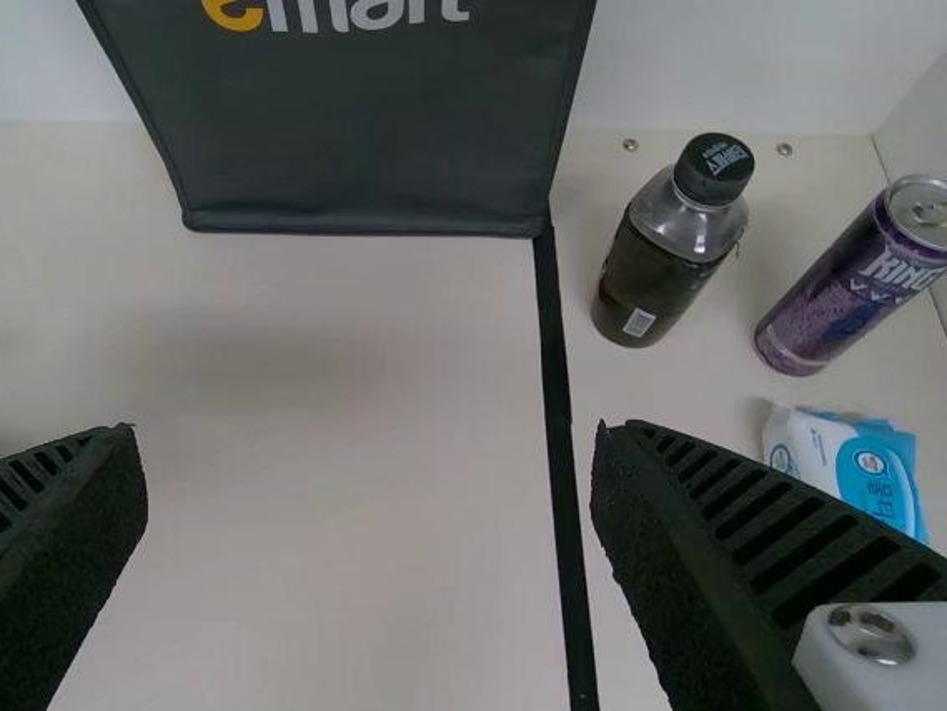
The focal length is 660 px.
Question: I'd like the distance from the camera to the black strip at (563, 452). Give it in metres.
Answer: 0.465m.

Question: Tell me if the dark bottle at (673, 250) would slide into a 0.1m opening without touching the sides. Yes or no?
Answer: Yes.

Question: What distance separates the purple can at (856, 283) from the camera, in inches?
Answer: 15.7in.

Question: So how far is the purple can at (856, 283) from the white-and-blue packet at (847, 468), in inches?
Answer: 4.5in.

